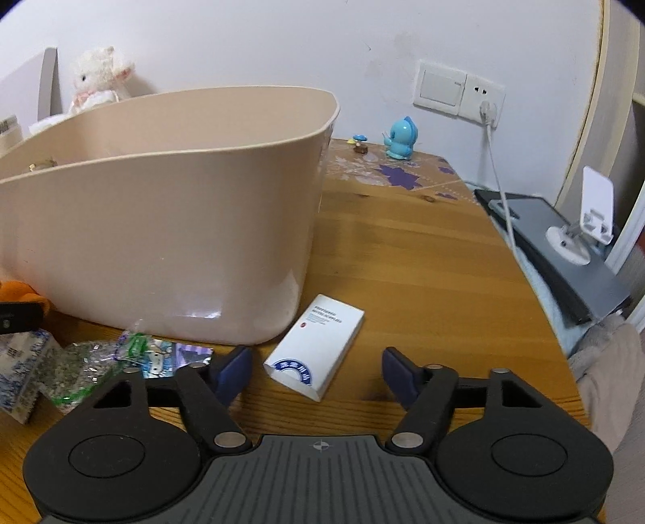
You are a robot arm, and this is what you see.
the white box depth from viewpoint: 159 millimeters
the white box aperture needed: 33 millimeters
